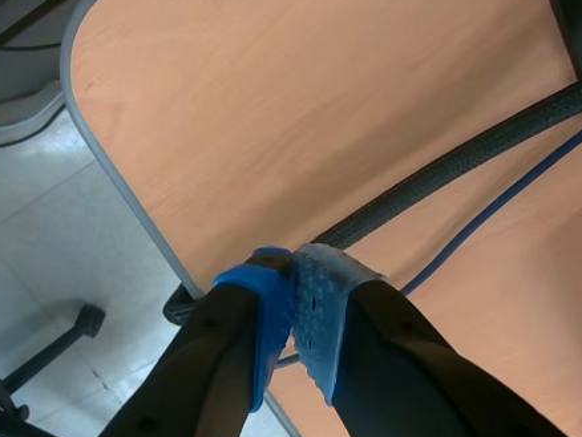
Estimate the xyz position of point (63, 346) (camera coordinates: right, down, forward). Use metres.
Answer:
(-0.479, 0.268, 1.049)

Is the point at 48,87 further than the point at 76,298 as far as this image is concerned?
No

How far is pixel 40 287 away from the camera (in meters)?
1.17

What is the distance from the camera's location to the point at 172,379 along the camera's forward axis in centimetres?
7.3

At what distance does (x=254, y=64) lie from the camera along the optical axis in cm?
28.6

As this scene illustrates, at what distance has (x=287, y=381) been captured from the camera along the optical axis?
1.140 ft

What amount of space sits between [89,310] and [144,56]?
0.99 m

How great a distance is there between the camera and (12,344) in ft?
4.01

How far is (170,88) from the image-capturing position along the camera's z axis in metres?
0.29

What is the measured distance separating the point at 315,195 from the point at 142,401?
247 millimetres

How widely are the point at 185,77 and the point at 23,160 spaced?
93.5 cm

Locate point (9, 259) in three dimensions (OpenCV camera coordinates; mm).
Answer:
(-647, 94, 1146)

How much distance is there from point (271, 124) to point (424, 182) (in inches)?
3.52

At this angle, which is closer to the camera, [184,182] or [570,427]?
[184,182]

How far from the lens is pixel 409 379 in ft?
0.26

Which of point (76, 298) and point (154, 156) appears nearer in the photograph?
point (154, 156)

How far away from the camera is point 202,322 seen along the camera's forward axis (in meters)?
0.09

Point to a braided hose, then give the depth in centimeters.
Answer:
[480, 158], 26.5 centimeters
